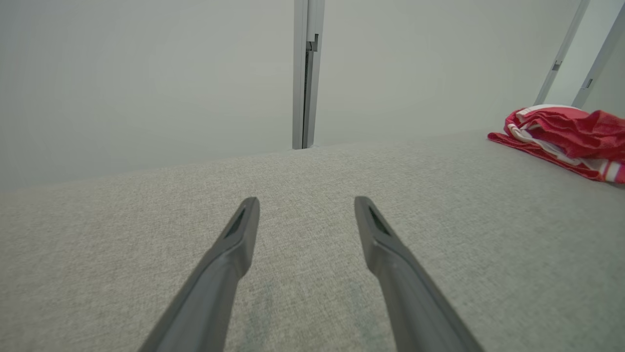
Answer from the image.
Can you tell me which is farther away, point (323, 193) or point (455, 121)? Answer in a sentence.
Out of point (323, 193) and point (455, 121), the one further from the camera is point (455, 121).
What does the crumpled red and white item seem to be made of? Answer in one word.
Fabric
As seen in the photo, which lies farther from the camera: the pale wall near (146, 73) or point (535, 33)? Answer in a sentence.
Checking the pale wall near (146, 73) against point (535, 33), the farther from the camera turns out to be point (535, 33).
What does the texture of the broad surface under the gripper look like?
It has a fine, speckled, slightly fuzzy texture.
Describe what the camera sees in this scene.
Two dark grey gripper fingers reach over a wide, mostly empty, light grey surface. A crumpled red and white cloth lies near the right edge. Behind the surface are pale panels with metal-looking upright posts.
